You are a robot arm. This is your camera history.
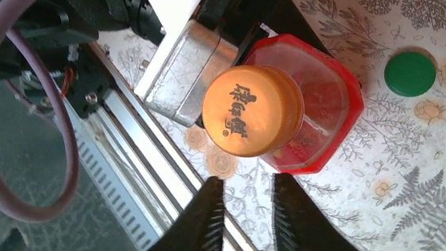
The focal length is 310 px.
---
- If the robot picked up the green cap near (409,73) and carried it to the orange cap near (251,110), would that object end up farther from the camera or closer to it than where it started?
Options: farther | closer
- closer
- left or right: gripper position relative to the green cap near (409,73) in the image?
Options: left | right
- left
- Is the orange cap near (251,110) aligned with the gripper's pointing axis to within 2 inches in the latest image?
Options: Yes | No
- Yes
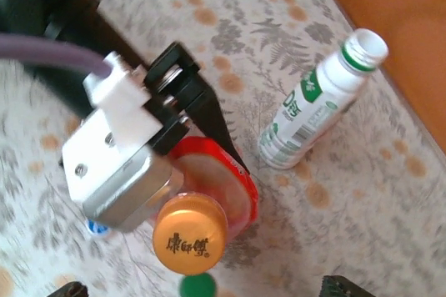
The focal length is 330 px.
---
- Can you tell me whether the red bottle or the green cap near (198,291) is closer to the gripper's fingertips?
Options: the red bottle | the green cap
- the red bottle
